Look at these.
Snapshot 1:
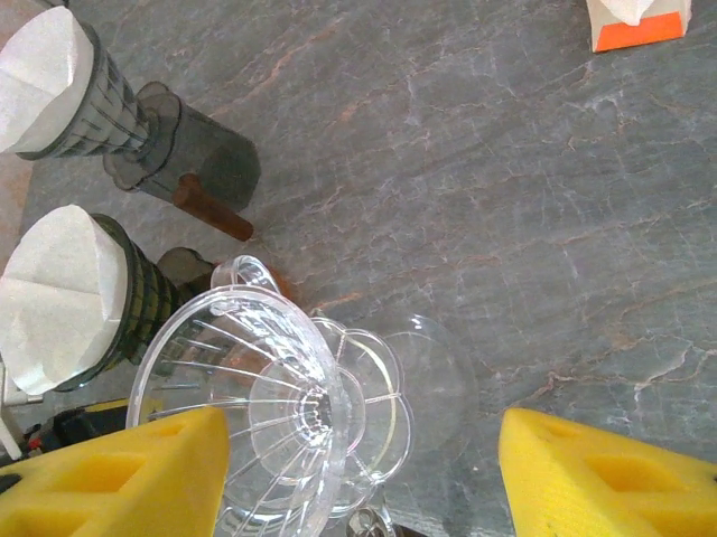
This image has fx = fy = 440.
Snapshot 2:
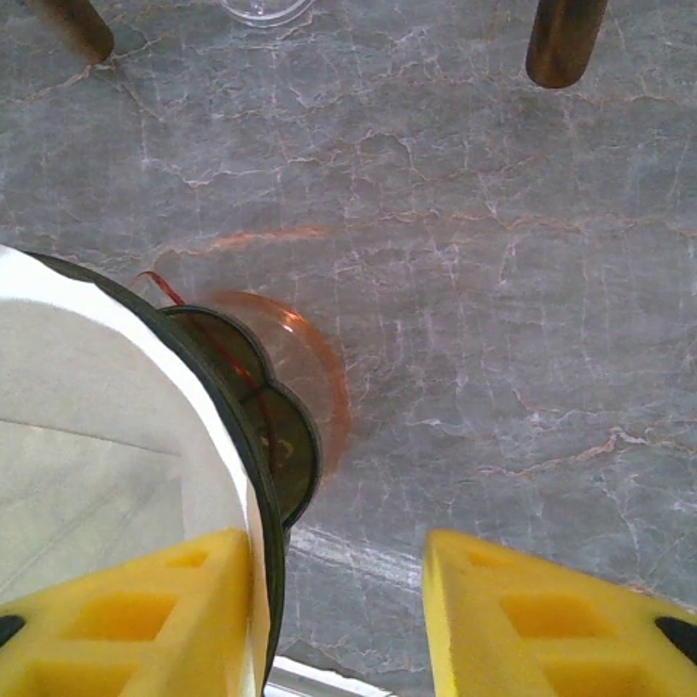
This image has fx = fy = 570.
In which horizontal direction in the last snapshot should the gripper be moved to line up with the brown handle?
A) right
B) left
A
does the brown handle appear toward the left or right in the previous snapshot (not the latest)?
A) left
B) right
A
